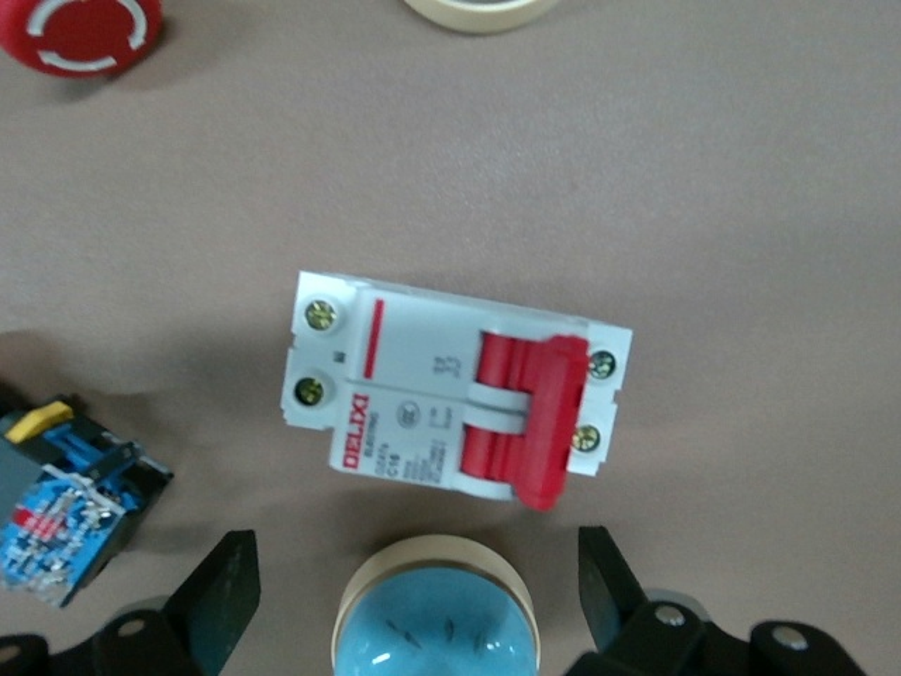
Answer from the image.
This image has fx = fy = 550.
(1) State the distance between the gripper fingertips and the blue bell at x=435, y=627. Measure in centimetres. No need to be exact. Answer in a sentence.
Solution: The Euclidean distance from the gripper fingertips to the blue bell at x=435, y=627 is 3 cm.
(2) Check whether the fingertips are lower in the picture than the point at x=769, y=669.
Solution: No.
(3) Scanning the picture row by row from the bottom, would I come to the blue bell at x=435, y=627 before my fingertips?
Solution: Yes.
